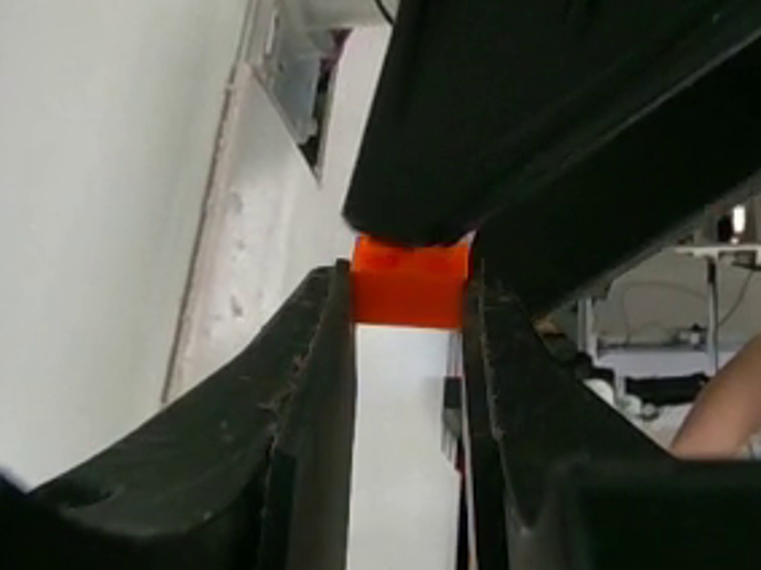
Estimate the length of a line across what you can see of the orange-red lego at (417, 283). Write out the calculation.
Actual size: about 1.5 cm
Opposite edges: (352, 280), (462, 286)
Size in the image = sqrt((462 - 352)^2 + (286 - 280)^2) = 110 px
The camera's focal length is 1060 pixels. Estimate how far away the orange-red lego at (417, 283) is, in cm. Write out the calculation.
Depth = focal length * actual size / size in the image = 1060 * 1.5 / 110 = 14.5 cm
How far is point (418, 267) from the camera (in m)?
0.140
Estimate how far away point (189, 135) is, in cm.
48.6
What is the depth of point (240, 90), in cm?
54.2
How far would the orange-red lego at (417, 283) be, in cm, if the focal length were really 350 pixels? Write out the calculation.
Depth = focal length * actual size / size in the image = 350 * 1.5 / 110 = 4.8 cm
